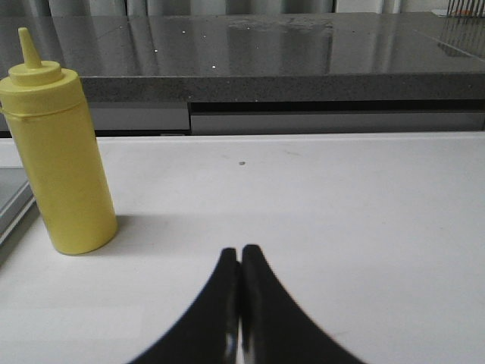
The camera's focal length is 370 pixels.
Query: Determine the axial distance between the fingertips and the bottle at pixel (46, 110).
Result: 181 millimeters.
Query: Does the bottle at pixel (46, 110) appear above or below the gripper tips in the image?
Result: Above.
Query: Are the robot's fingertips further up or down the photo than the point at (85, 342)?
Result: Up.
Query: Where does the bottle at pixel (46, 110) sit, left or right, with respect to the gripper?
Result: Left.
